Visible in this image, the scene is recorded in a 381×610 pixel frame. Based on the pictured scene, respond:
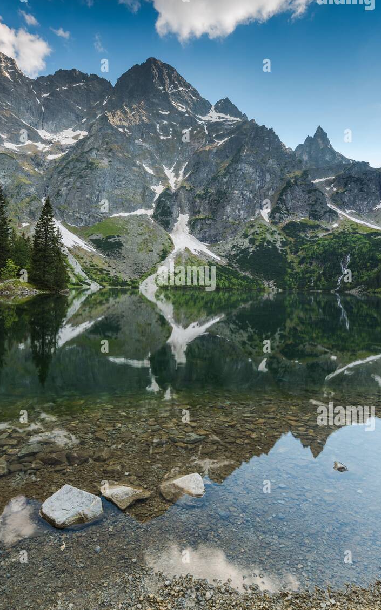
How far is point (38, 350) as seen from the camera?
112ft

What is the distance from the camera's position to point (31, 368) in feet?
92.1

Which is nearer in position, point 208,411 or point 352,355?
point 208,411

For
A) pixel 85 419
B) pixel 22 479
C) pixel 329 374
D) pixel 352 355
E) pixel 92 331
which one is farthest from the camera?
pixel 92 331

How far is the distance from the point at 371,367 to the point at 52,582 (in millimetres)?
34983

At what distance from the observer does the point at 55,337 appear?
136ft

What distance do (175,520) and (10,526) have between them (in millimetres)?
5052

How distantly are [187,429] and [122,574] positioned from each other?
9.69 metres

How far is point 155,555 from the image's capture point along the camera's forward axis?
9027mm

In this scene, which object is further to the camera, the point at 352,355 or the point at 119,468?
the point at 352,355

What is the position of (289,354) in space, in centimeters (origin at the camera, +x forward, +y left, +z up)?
(4011, -1229, -633)

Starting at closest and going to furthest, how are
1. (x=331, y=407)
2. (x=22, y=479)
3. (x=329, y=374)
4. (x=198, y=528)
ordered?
1. (x=198, y=528)
2. (x=22, y=479)
3. (x=331, y=407)
4. (x=329, y=374)

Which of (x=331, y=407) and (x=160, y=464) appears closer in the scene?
(x=160, y=464)

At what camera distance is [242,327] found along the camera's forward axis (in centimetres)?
6236

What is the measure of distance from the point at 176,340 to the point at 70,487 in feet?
120

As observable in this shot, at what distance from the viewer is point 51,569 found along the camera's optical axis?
327 inches

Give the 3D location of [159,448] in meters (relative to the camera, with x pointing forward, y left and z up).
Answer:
(15.37, 1.48, -6.96)

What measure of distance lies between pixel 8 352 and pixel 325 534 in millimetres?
31199

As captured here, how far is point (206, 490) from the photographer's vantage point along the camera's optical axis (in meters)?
12.3

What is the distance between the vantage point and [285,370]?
3236 centimetres

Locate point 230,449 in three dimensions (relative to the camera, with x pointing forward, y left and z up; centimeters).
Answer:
(1580, -196, -716)

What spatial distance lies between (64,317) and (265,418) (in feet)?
167

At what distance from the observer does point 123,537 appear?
9.65 m
